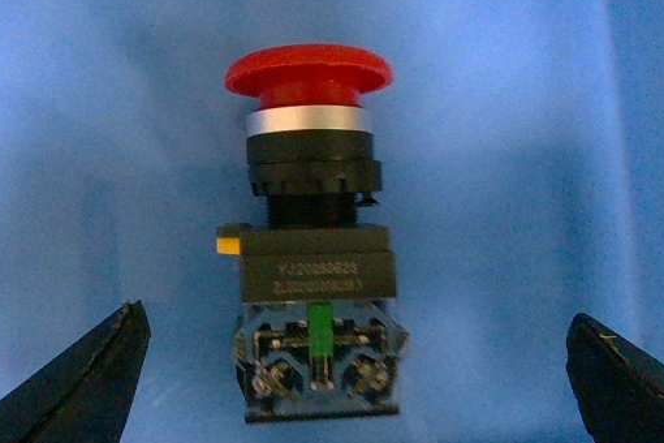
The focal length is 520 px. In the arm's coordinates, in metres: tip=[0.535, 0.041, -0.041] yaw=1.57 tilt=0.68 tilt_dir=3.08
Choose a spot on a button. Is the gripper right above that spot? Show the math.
Button: at (313, 257)
Spot straight below the gripper: (341, 306)
Error right in the picture: about -0.006 m
Error up in the picture: about 0.010 m
Picture right, in the arm's axes = (cos(yaw), sin(yaw)) = (cos(1.57), sin(1.57)) = (0.001, 1.000)
Picture up, in the arm's axes = (-sin(yaw), cos(yaw)) = (-1.000, 0.001)
Move = error right * picture right + error up * picture up = -0.006 * (0.001, 1.000) + 0.010 * (-1.000, 0.001) = (-0.010, -0.006) m
New position = tip + move = (0.535, 0.041) + (-0.010, -0.006) = (0.525, 0.035) m
Distance to move = sqrt((-0.010)^2 + (-0.006)^2) = 0.012 m
Lined up (within 0.02 m)? 0.012 < 0.02, so yes
